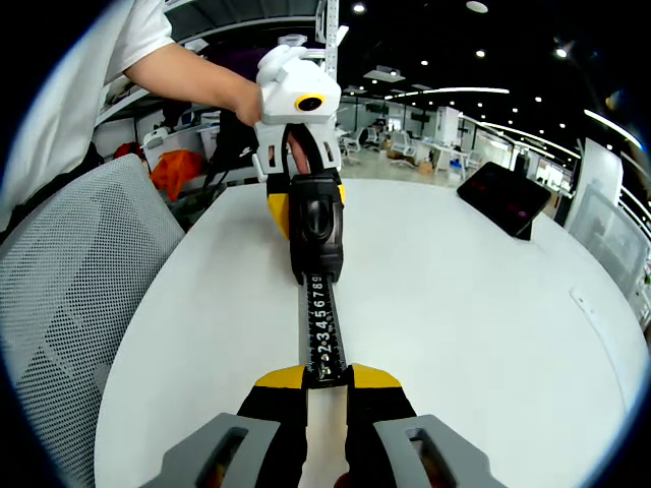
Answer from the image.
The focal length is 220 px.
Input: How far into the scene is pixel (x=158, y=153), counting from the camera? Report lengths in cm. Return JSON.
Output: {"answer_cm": 82.3}
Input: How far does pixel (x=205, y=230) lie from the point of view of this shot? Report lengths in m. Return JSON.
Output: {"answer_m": 0.287}
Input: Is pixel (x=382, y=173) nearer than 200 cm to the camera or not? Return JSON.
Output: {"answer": false}
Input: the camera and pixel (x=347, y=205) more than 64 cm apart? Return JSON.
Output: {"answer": false}
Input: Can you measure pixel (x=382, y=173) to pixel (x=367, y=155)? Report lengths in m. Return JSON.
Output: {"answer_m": 1.508}
